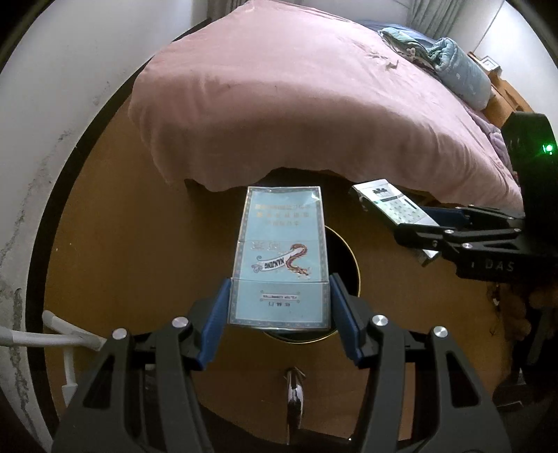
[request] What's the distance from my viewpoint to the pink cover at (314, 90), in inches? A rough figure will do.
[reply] 13 inches
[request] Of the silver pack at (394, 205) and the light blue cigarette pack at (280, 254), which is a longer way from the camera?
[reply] the silver pack
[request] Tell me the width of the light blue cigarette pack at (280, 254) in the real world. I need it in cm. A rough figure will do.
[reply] 5 centimetres
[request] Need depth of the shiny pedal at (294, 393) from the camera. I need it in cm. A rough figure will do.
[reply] 42 centimetres
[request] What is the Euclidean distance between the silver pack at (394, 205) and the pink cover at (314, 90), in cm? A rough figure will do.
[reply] 29 centimetres
